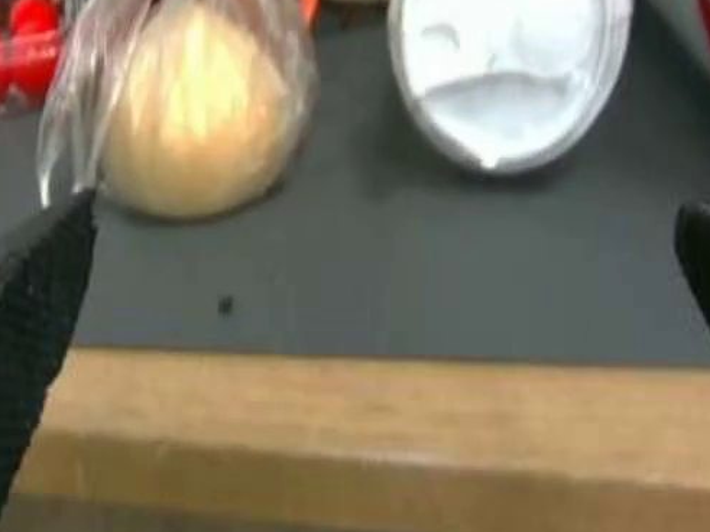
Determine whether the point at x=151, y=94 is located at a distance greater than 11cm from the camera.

yes

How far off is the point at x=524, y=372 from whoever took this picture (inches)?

The depth is 8in.

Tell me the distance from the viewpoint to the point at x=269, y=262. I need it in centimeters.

It's roughly 25cm from the lens.

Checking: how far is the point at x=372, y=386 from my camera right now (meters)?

The camera is 0.21m from the point at x=372, y=386.

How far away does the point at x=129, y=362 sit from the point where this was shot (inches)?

I'd say 9in.

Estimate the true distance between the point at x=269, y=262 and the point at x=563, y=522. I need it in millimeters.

About 116mm.

